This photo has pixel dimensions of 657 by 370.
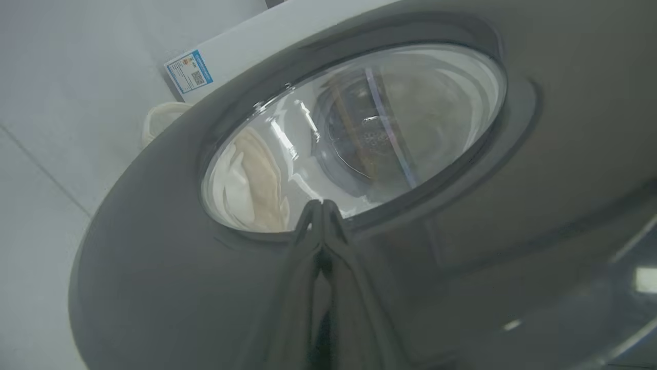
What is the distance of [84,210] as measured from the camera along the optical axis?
467 mm

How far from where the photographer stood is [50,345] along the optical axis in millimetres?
409

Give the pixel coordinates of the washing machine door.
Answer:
(154, 266)
